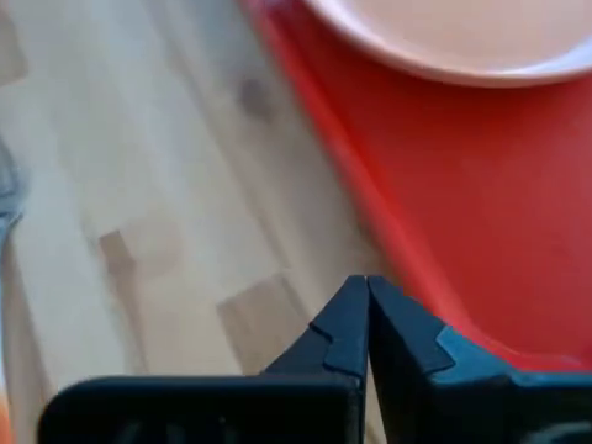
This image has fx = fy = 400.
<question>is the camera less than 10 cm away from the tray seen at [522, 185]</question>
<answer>no</answer>
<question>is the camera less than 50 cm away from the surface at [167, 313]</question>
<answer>yes</answer>
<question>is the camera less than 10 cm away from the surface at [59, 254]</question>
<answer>no</answer>
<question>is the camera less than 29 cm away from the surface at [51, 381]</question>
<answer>yes</answer>
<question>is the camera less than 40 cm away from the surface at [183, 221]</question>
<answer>yes</answer>
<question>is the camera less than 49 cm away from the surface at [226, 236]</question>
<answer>yes</answer>
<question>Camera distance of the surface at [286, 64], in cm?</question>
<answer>Roughly 22.5 cm from the viewpoint.</answer>
